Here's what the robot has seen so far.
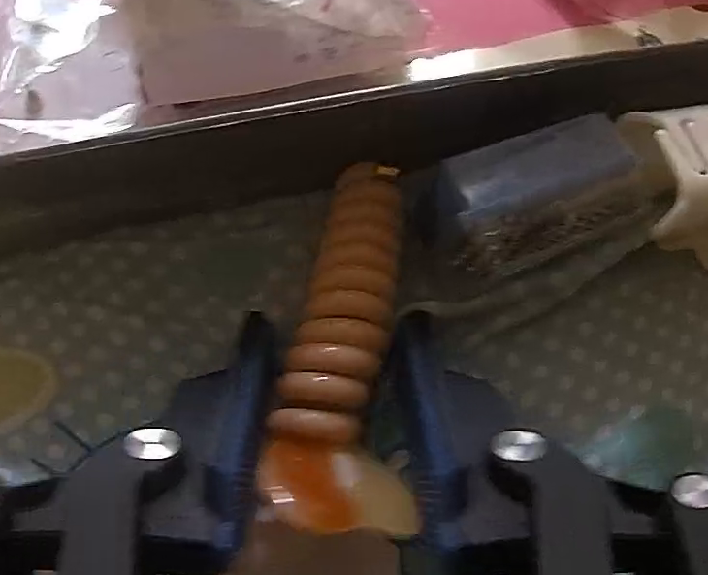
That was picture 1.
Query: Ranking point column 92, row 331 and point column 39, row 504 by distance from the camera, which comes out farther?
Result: point column 92, row 331
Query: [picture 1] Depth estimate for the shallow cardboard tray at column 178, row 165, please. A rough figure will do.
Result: 0.11 metres
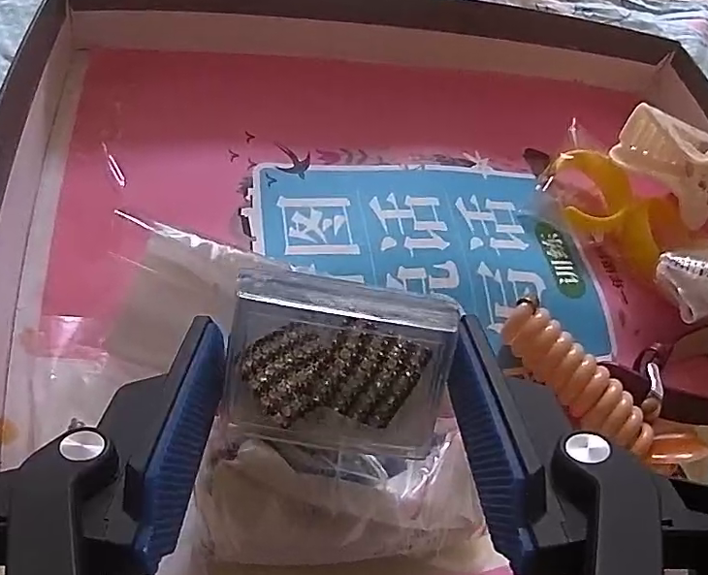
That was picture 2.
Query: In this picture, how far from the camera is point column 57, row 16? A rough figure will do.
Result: 0.18 metres
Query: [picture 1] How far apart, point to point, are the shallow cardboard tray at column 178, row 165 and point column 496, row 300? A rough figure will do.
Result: 0.07 metres
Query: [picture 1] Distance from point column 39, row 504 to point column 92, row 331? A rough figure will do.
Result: 0.06 metres
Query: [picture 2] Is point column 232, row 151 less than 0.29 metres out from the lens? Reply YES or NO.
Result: YES
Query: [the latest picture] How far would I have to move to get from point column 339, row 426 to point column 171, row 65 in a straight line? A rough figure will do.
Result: 0.17 metres
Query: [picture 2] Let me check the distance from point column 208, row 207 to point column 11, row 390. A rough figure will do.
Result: 0.09 metres
